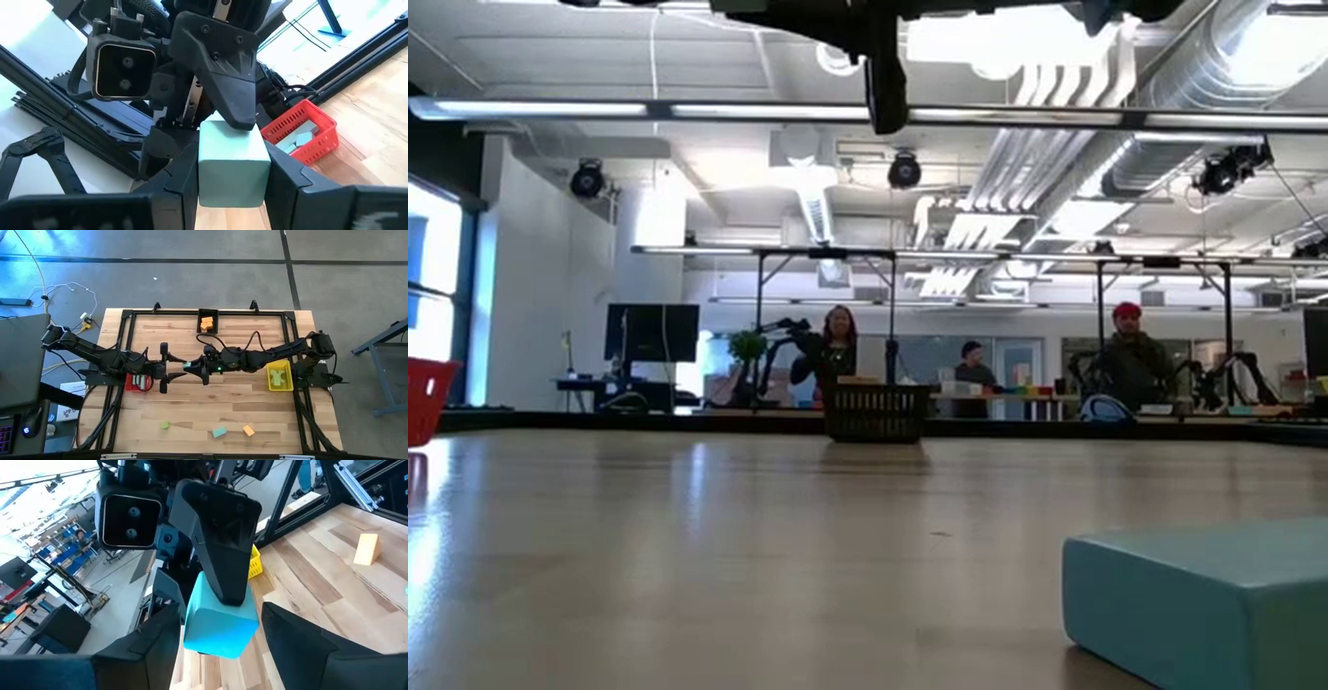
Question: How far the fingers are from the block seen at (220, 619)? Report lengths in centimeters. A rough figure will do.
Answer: 2 cm.

